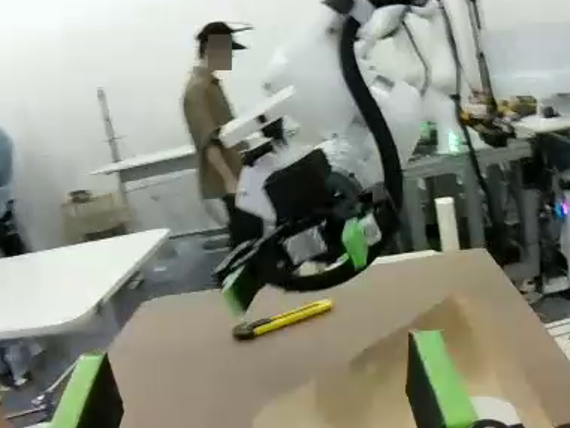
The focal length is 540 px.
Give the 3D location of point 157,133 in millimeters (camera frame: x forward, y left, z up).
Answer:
(3887, 933, 589)

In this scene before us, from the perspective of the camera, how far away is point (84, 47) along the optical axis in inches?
145.46

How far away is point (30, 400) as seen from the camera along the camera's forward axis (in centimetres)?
236.5

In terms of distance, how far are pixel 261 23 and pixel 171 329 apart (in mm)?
3232

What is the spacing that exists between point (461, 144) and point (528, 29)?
24.46 inches

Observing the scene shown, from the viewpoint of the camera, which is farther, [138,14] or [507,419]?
[138,14]

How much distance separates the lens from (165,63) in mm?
3734

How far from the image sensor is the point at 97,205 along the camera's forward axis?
381.0 centimetres

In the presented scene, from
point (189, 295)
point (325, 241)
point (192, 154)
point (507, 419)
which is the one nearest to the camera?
point (507, 419)

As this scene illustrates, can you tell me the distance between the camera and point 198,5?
3613 millimetres

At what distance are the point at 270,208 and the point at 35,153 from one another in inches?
157.18

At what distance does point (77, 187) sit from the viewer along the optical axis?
4027mm

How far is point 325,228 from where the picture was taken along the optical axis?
0.440 meters

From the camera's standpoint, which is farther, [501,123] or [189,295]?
[501,123]

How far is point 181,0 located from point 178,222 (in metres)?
1.572

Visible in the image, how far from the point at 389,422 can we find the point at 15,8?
4.248 metres

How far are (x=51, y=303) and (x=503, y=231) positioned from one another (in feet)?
6.738

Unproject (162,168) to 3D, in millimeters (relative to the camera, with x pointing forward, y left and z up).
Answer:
(3302, 760, 283)

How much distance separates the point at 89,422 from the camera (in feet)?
0.373

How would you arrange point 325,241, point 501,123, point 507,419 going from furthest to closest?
point 501,123 > point 325,241 > point 507,419

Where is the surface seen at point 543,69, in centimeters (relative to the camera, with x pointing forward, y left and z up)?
(218.2, -116.4, 63.5)

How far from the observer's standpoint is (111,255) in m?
1.262
